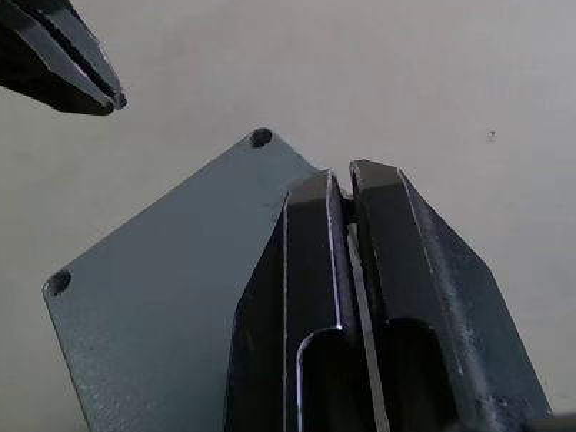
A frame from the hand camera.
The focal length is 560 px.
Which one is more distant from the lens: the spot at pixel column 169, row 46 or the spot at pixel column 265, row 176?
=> The spot at pixel column 169, row 46.
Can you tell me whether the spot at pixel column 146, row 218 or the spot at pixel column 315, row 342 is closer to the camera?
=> The spot at pixel column 315, row 342.
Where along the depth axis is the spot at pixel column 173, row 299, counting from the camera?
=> Around 5.1 inches.
